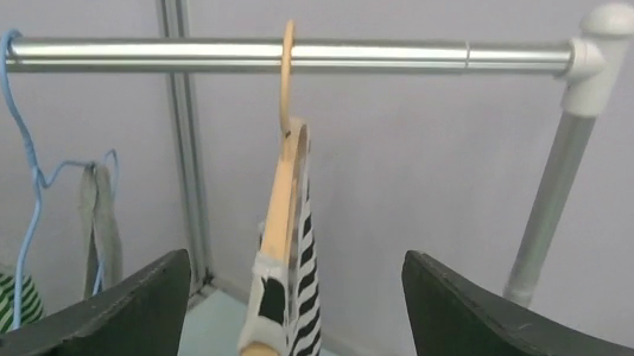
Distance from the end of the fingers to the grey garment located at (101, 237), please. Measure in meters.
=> 0.331
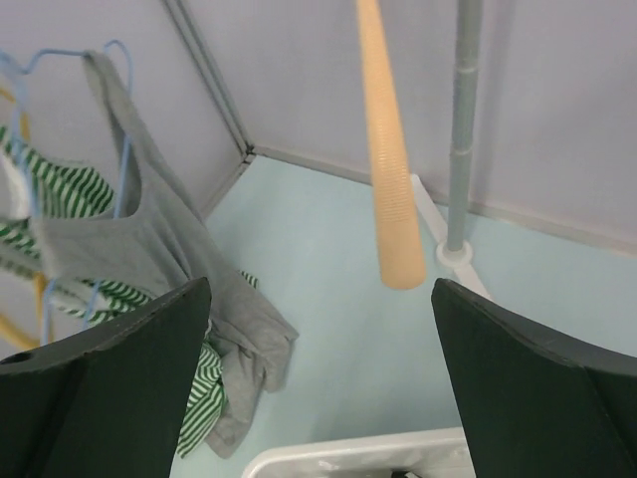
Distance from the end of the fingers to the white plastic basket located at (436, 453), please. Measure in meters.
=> 0.342
